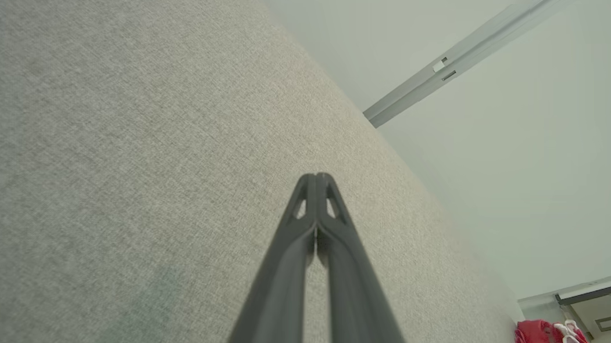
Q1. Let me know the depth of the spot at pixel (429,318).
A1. About 278 millimeters.

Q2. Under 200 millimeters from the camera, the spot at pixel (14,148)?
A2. Yes.

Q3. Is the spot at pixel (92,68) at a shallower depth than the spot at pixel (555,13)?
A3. Yes.

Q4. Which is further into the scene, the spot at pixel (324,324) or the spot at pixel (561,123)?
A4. The spot at pixel (561,123).

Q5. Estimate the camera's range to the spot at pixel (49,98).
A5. About 137 millimeters.

